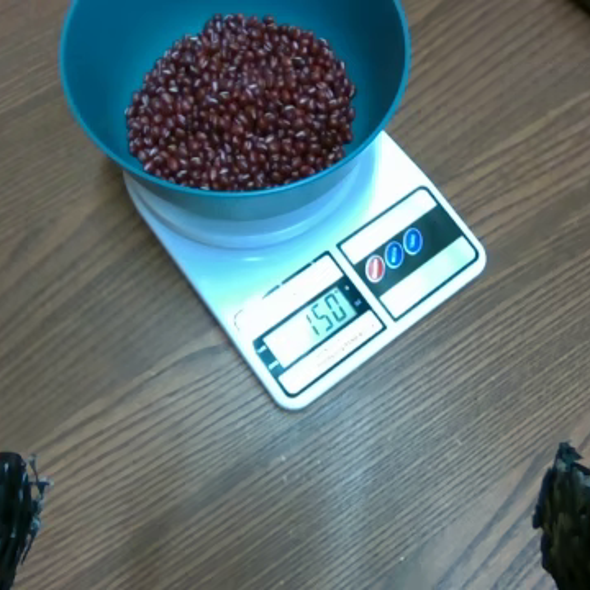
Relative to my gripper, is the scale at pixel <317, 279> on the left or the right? right
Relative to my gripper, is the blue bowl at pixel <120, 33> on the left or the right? left
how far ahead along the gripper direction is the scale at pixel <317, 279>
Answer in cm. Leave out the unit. 20.6
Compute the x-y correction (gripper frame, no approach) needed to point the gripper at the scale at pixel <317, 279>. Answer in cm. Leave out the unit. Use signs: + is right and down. [1.4, 5.2]
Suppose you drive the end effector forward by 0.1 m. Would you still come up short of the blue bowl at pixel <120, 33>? yes
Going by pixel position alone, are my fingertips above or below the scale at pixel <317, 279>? below
